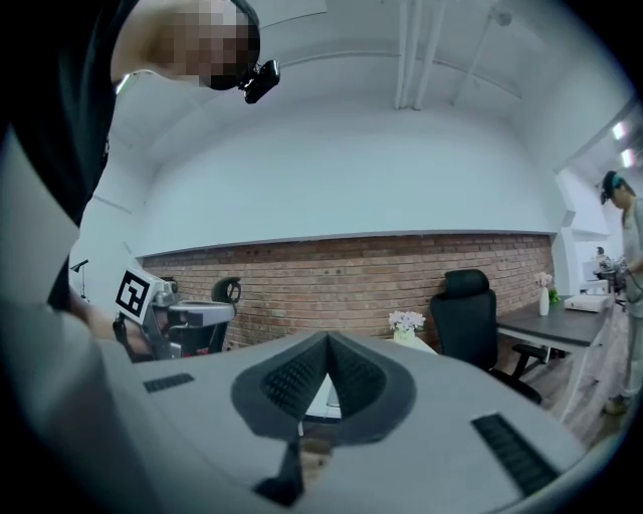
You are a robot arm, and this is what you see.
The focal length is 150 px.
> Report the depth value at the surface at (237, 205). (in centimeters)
111.9 cm
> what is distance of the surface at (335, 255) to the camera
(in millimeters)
1069 mm
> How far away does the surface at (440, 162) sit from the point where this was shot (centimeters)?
93.0 cm
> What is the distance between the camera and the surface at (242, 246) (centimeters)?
120.7 cm
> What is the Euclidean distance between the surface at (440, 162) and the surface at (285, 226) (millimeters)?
1319 mm
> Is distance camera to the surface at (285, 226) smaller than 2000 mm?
yes
